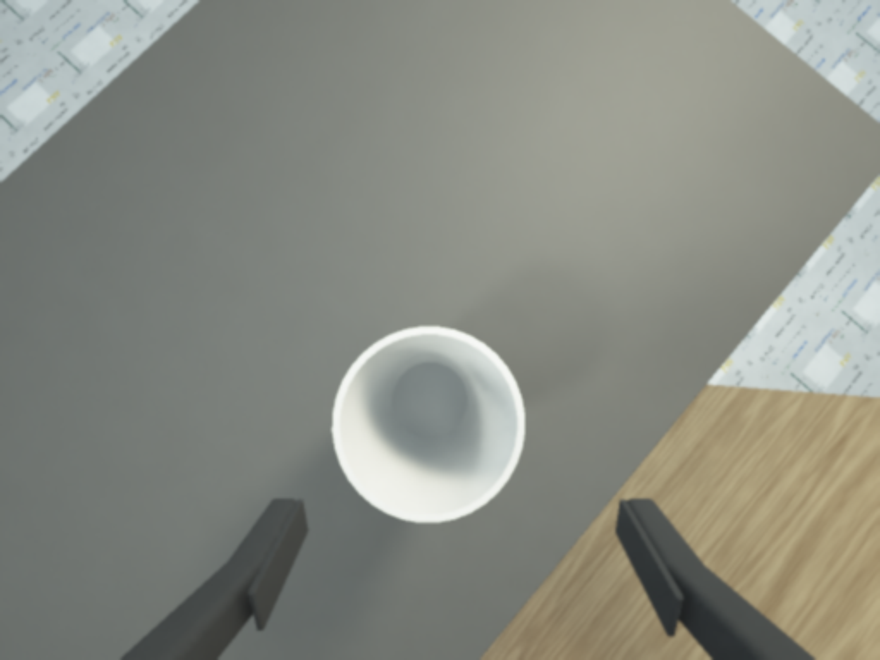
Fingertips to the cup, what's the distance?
14.8 cm.
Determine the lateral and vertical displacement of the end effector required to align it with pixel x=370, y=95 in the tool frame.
7.1 cm to the left and 19.0 cm up.
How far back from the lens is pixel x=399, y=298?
28.8 cm.
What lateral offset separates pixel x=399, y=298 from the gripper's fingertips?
4.4 cm to the left.
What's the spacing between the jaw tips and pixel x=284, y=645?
24.0 cm.
